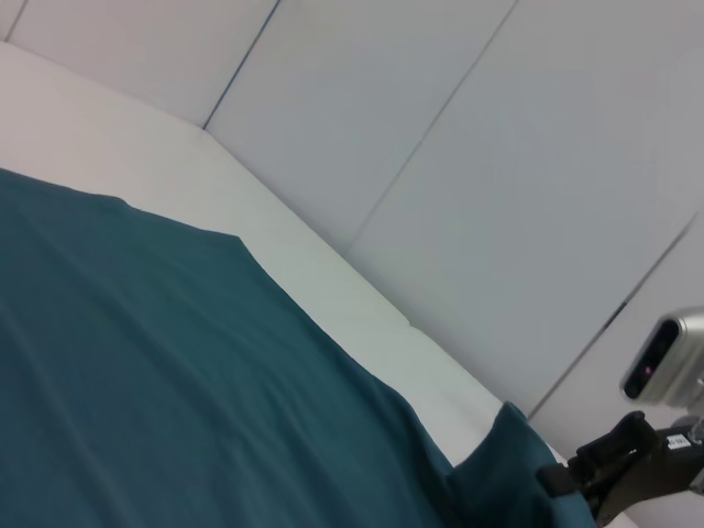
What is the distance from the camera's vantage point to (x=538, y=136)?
3.086 ft

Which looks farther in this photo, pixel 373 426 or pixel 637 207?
pixel 637 207

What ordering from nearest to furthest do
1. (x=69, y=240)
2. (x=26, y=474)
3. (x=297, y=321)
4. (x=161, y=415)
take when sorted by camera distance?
(x=26, y=474)
(x=161, y=415)
(x=69, y=240)
(x=297, y=321)

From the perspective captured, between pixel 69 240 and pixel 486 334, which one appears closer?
pixel 69 240

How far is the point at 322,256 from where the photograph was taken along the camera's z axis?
99.0 cm

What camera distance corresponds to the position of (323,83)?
1.125m

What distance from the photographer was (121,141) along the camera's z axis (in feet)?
2.823

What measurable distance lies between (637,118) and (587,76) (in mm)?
90

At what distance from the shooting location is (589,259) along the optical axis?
2.927ft

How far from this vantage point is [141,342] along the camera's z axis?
467mm

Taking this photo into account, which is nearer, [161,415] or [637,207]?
[161,415]

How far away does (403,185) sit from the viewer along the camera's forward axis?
103.9 centimetres

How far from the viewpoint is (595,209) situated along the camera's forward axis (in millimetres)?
893

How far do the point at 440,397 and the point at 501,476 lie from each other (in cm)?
25.9

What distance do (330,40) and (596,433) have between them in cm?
73.5

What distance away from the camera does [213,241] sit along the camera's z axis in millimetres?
734

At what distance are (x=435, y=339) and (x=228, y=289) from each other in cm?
42.9

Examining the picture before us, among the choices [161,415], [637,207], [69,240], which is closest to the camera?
[161,415]

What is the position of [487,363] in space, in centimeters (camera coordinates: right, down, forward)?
(20.1, 13.4, 94.7)

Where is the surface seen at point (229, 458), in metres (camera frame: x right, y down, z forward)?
(-0.071, 0.116, 0.411)

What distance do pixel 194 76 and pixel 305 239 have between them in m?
0.374

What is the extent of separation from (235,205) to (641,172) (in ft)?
1.769

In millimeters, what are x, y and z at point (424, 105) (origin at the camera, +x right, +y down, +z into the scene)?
(121, -252, 1032)
